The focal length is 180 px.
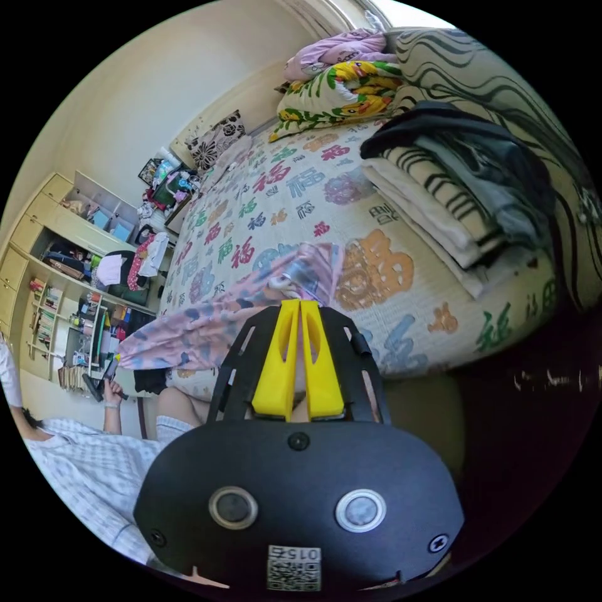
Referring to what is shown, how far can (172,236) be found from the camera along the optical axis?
5.844ft

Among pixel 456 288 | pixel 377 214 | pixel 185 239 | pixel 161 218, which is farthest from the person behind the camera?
pixel 161 218

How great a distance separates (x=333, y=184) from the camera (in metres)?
0.466

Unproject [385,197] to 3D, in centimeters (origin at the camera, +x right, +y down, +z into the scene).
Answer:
(21.3, -26.3, 35.5)

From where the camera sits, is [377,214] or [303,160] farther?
[303,160]

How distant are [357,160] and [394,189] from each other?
299 mm

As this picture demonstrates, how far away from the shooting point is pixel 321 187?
1.600 ft

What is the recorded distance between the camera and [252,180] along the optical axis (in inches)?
29.91

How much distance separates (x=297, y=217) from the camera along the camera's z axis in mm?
491

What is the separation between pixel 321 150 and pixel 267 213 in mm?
402

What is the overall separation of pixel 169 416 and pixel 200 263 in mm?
636

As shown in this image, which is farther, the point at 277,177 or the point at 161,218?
the point at 161,218

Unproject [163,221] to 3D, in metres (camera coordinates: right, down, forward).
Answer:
(-1.689, -1.043, 1.650)

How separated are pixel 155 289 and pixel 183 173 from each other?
5.547 feet

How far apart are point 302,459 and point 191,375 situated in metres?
0.653

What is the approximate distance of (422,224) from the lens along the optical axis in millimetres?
265

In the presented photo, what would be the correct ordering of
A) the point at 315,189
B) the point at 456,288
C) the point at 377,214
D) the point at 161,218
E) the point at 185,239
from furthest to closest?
1. the point at 161,218
2. the point at 185,239
3. the point at 315,189
4. the point at 377,214
5. the point at 456,288

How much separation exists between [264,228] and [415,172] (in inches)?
18.24

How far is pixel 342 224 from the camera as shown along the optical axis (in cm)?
40.7

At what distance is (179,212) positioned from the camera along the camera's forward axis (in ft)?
4.935

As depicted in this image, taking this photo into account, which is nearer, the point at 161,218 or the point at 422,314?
the point at 422,314

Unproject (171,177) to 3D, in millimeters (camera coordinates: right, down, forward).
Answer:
(-1301, -1300, 1216)

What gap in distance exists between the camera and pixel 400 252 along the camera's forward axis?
0.317m
